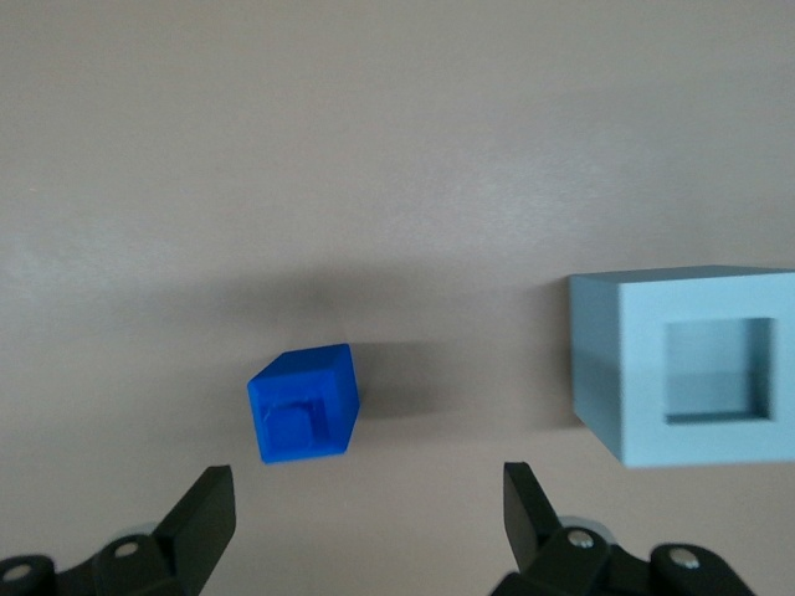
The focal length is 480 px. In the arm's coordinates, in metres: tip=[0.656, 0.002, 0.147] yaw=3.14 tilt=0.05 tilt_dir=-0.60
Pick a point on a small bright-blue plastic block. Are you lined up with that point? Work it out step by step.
Small bright-blue plastic block: at (304, 396)
Going straight down, the gripper lands at: (400, 357)
Error right in the picture ≈ -0.045 m
Error up in the picture ≈ -0.004 m
Picture right, in the arm's axes = (cos(yaw), sin(yaw)) = (cos(3.14), sin(3.14)) = (-1.000, 0.002)
Picture up, in the arm's axes = (-sin(yaw), cos(yaw)) = (-0.002, -1.000)
Move = error right · picture right + error up · picture up = -0.045 · (-1.000, 0.002) + (-0.004) · (-0.002, -1.000) = (0.045, 0.004) m
Target = tip + move = (0.656, 0.002) + (0.045, 0.004) = (0.701, 0.006) m
Length of the move = √(0.045² + 0.004²) = 0.045 m
Lined up (within 0.02 m)? 0.045 ≥ 0.02, so no
